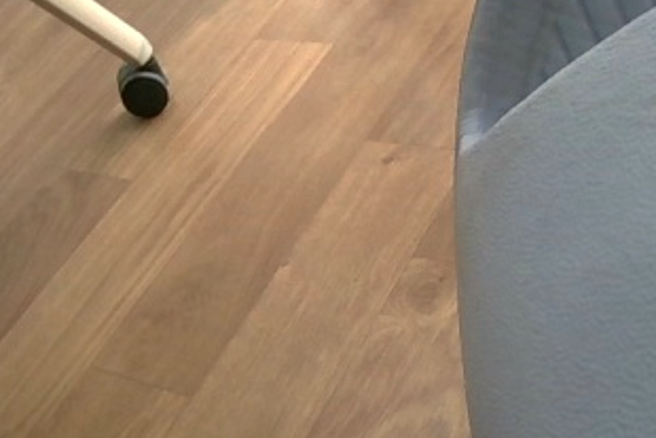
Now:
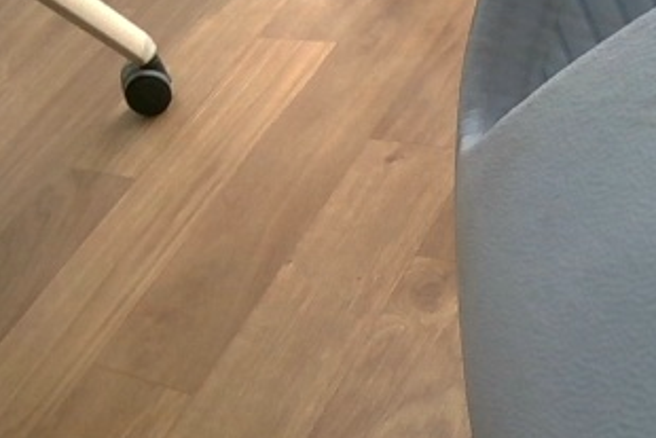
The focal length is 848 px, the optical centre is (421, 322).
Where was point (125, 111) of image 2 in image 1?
[122, 112]
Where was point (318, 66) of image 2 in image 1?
[315, 68]
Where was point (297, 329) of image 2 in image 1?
[294, 330]
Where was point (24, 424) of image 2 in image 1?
[21, 426]
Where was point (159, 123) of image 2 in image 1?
[156, 125]
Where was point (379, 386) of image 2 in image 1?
[376, 387]
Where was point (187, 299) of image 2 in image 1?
[184, 301]
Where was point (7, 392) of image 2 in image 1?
[4, 395]
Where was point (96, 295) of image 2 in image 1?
[93, 297]
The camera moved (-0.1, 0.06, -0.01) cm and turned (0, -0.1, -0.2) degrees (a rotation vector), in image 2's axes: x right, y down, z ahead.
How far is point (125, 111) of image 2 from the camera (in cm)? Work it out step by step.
Same point in image 1: (122, 112)
Lens distortion: small
Corrected for the turn = (122, 112) rotated by (0, 0.1, 0.2) degrees = (124, 111)
Parallax in x = 124 - 125 = -1 px, too small to triangulate
Depth ≈ 98.2 cm
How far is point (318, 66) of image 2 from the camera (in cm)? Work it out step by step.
Same point in image 1: (315, 68)
Lens distortion: small
Corrected for the turn = (315, 68) rotated by (0, 0.1, 0.2) degrees = (317, 68)
Parallax in y = 68 - 66 = 2 px, too small to triangulate
Depth ≈ 93.2 cm
